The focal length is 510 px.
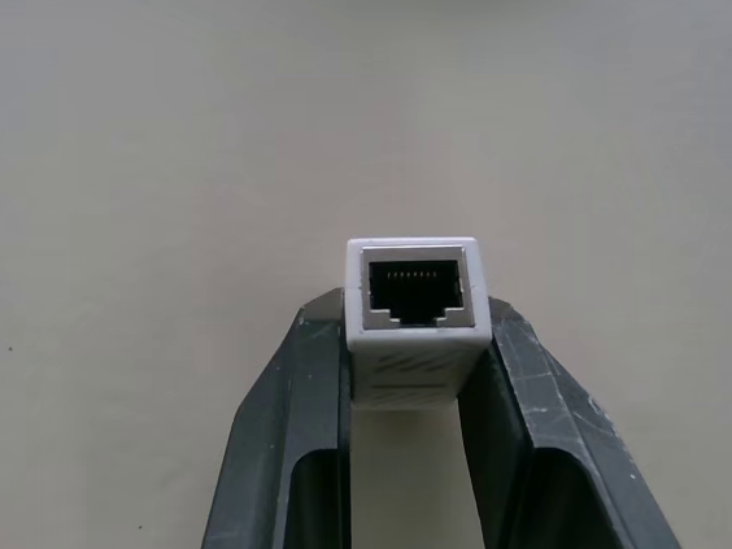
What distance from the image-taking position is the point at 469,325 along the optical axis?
0.245 feet

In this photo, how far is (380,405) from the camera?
90mm

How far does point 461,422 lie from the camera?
0.288 feet

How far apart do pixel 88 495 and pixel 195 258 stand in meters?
0.049

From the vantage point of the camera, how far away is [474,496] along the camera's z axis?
3.20 inches

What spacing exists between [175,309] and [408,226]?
0.174ft

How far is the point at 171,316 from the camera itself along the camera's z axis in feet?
0.343

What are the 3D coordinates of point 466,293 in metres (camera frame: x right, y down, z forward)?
(0.015, 0.003, 0.077)

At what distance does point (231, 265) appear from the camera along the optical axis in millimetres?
109

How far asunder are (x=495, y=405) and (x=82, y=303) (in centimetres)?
8.5

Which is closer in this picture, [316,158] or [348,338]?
[348,338]

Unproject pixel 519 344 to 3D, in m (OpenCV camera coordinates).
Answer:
(0.023, 0.010, 0.076)

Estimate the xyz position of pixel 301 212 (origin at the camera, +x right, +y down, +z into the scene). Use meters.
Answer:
(-0.014, -0.014, 0.115)

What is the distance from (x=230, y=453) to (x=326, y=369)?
1.6 cm

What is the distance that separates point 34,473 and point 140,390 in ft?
0.077

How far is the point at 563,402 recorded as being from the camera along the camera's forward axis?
0.067 meters

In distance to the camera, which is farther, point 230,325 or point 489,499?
point 230,325

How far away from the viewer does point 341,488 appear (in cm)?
6.3

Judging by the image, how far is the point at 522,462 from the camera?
63 millimetres

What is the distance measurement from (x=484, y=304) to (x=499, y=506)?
0.092 ft

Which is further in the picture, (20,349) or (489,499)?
(20,349)
